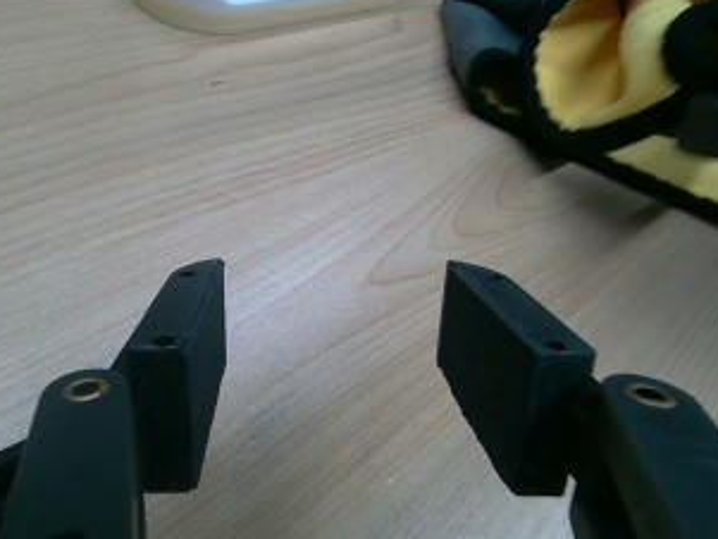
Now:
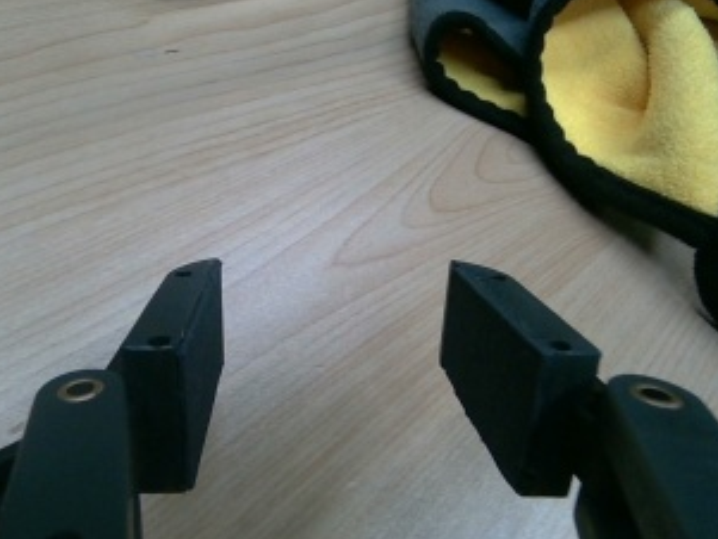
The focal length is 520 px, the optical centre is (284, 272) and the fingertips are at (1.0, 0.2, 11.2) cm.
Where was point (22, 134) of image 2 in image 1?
[86, 158]
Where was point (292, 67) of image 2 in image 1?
[326, 99]
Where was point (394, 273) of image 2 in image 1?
[424, 291]
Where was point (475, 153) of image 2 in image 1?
[496, 182]
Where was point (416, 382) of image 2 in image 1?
[445, 392]
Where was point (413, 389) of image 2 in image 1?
[444, 398]
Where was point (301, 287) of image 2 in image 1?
[340, 303]
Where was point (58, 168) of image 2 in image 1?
[120, 189]
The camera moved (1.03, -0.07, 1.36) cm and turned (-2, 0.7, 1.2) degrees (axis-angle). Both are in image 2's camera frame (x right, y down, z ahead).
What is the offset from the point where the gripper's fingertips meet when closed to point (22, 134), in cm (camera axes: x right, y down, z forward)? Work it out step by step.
Same point in image 1: (86, 158)
Lens distortion: small
With the camera's turn undone = (86, 158) rotated by (2, -0.7, -1.2) degrees = (74, 143)
Shift in x = 74 - 22 = 52 px
Pixels from centre = 74 - 284 = -210 px
Depth = (focal length * move right - pixels from centre * move ahead) / shift = (520 * 1.03 - (-210) * 1.36) / 52 = (535.6 - (-285.6)) / 52 = 821.2 / 52 = 15.8 cm
Right of the camera = (x - centre x) * depth / focal length = (22 - 284) * 15.8 / 520 = -8.0 cm
Down from the camera = (y - centre y) * depth / focal length = (134 - 272) * 15.8 / 520 = -4.2 cm
From the fingertips = (right, down, depth) - fingertips = (-8.0, -4.2, 15.8) - (1.0, 0.2, 11.2) = (-9.0, -4.4, 4.6) cm
Between the fingers? no
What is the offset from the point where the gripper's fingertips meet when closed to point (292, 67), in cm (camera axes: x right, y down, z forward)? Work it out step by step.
Same point in image 1: (326, 99)
Lens distortion: small
With the camera's turn undone = (326, 99) rotated by (2, -0.7, -1.2) degrees = (316, 78)
Shift in x = 316 - 292 = 24 px
Pixels from centre = 316 - 284 = 32 px
Depth = (focal length * move right - pixels from centre * move ahead) / shift = (520 * 1.03 - 32 * 1.36) / 24 = (535.6 - 43.52) / 24 = 492.08 / 24 = 20.5 cm
Right of the camera = (x - centre x) * depth / focal length = (292 - 284) * 20.5 / 520 = 0.3 cm
Down from the camera = (y - centre y) * depth / focal length = (67 - 272) * 20.5 / 520 = -8.1 cm
From the fingertips = (right, down, depth) - fingertips = (0.3, -8.1, 20.5) - (1.0, 0.2, 11.2) = (-0.7, -8.3, 9.3) cm
Between the fingers? no
